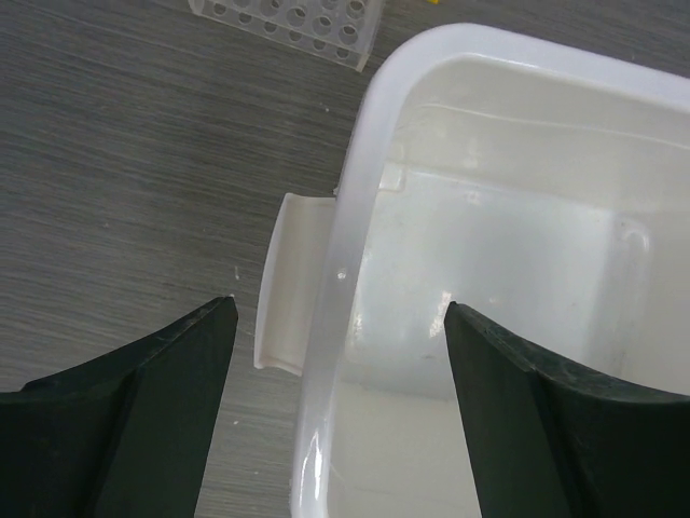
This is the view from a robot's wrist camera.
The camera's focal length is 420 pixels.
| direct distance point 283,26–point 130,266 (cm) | 21.4 |
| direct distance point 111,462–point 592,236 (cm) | 39.6 |
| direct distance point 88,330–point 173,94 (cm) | 18.7 |
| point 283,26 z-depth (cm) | 31.8 |
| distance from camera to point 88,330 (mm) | 313 |
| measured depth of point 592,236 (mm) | 367 |
